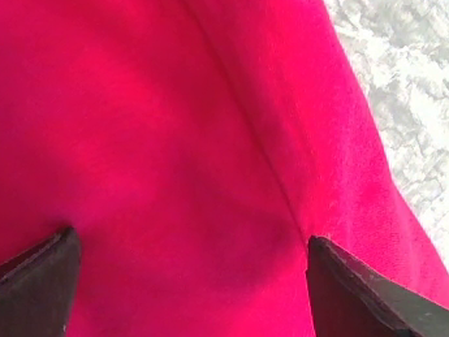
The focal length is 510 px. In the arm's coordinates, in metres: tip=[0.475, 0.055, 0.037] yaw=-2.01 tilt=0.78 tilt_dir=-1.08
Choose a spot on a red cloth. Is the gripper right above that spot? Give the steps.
Red cloth: at (98, 50)
Spot straight below the gripper: (175, 234)
Error right in the image ≈ -0.021 m
Error up in the image ≈ 0.056 m
Image right, in the arm's axes = (cos(yaw), sin(yaw)) = (cos(-2.01), sin(-2.01)) = (-0.425, -0.905)
Image up, in the arm's axes = (-sin(yaw), cos(yaw)) = (0.905, -0.425)
Move = error right · image right + error up · image up = -0.021 · (-0.425, -0.905) + 0.056 · (0.905, -0.425) = (0.060, -0.005) m
Goal = tip + move = (0.475, 0.055) + (0.060, -0.005) = (0.535, 0.050) m
Length of the move = √(0.060² + (-0.005)²) = 0.060 m
Lined up (within 0.02 m)? 0.060 ≥ 0.02, so no
